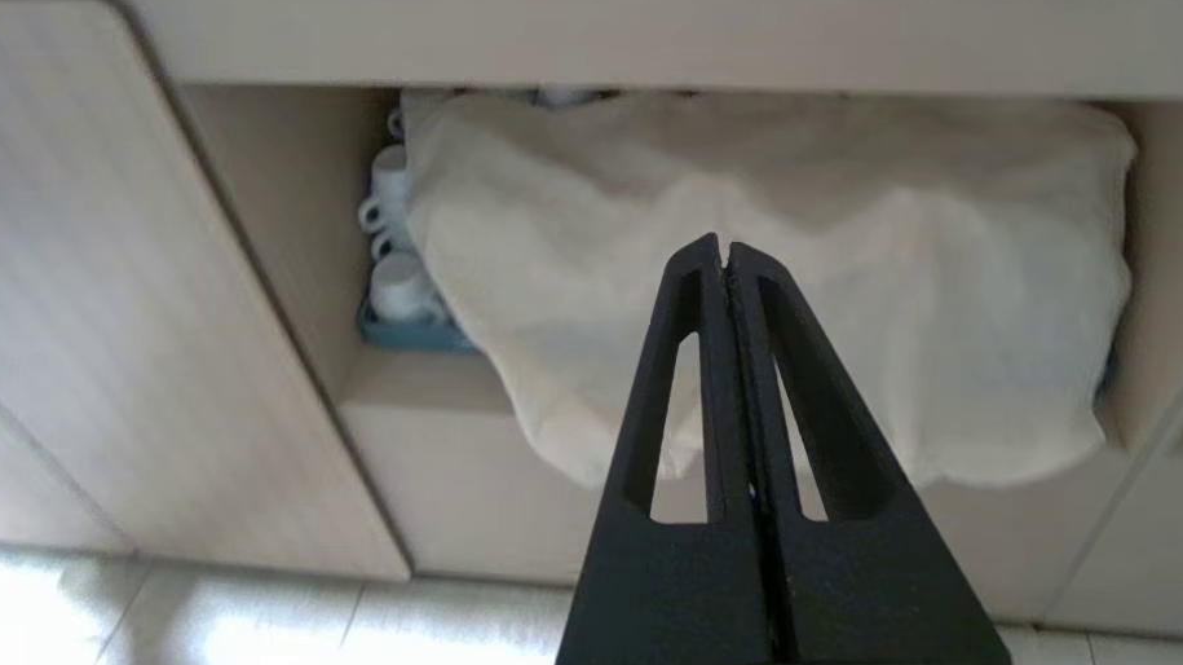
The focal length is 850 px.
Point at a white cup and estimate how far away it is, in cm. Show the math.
Position in the image: (406, 302)
Opposite edges: (408, 323), (410, 254)
Size in pixels = sqrt((410 - 408)^2 + (323 - 254)^2) = 69 px
Physical size ≈ 7.4 cm
Distance from the camera = focal length * physical size / size in pixels = 850 * 7.4 / 69 = 91.2 cm
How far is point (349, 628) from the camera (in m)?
1.13
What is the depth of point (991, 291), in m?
0.78
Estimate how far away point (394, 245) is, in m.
0.94
